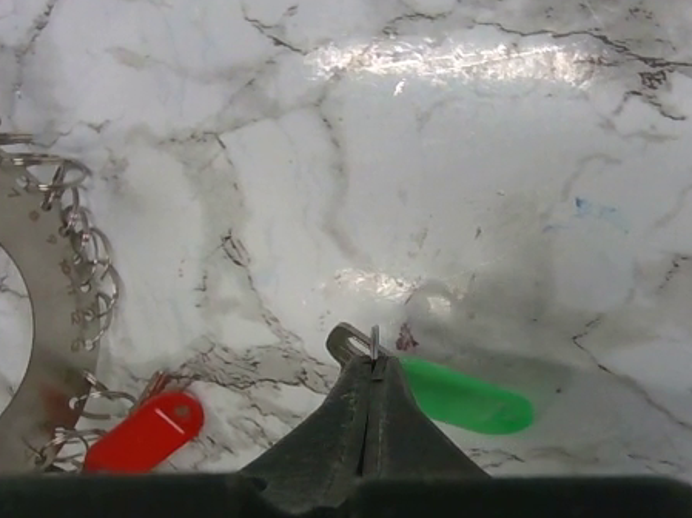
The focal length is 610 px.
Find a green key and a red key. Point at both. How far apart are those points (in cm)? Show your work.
Green key: pixel (467, 398), depth ≈ 17.2 cm
Red key: pixel (145, 430), depth ≈ 22.3 cm
Offset across the image ≈ 11.6 cm
Depth offset = 22.3 - 17.2 = 5.1 cm
Total distance = sqrt(offset across the image^2 + depth offset^2) = sqrt(11.6^2 + 5.1^2) = 12.7 cm
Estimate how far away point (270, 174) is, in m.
0.19
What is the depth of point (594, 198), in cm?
15.1
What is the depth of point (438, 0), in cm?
15.8
